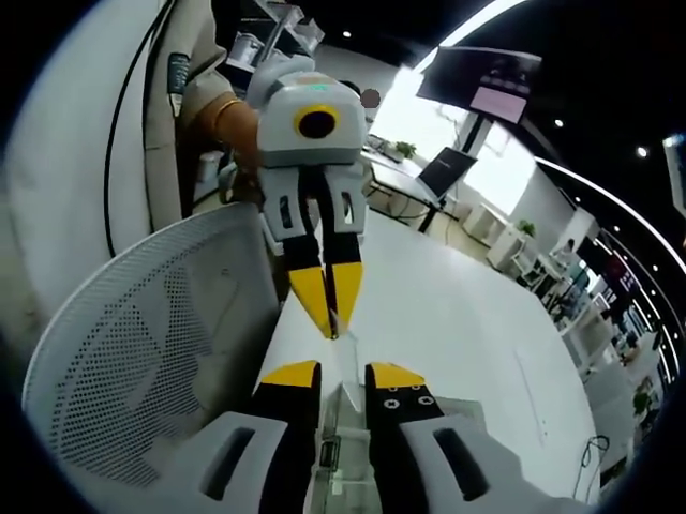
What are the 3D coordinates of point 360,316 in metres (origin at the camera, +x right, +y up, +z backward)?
(0.027, -0.088, -0.356)

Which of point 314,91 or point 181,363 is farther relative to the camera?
point 181,363

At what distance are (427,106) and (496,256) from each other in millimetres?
3183

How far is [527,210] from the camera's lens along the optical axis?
4.012 metres

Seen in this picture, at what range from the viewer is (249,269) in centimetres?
24.2

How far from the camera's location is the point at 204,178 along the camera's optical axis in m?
1.658

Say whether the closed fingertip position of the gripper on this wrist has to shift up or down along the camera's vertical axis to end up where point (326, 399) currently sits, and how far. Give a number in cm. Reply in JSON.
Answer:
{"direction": "down", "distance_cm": 9.6}

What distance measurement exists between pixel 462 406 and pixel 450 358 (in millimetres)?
117

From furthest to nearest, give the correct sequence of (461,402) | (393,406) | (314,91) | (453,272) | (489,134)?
(489,134) > (453,272) > (461,402) > (314,91) > (393,406)

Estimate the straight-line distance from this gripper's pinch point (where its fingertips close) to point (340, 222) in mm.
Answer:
94

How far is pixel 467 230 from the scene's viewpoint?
13.743 ft

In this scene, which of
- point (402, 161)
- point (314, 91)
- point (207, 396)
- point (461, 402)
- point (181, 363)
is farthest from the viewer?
point (402, 161)

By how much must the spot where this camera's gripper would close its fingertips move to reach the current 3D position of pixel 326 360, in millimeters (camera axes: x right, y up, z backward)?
(-26, -64, -145)

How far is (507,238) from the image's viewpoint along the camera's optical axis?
309.5 centimetres

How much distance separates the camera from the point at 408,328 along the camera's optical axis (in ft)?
1.223

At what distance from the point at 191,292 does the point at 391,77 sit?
494.8cm

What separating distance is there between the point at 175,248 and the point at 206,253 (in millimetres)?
36

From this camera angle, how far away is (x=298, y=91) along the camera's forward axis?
0.336ft

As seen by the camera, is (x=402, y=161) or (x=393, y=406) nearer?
(x=393, y=406)

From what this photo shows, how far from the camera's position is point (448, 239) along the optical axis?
3.367 metres

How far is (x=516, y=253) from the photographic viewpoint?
2.943m

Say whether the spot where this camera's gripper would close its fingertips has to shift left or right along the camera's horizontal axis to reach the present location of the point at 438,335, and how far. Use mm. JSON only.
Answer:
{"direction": "right", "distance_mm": 175}

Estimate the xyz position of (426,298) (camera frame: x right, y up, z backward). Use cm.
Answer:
(18.0, -8.0, -46.8)

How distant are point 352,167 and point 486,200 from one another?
5.323 meters

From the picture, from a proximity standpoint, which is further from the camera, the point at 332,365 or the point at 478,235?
the point at 478,235

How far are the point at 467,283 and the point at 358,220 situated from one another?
599mm

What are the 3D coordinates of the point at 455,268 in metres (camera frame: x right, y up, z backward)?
(0.353, -0.020, -0.660)
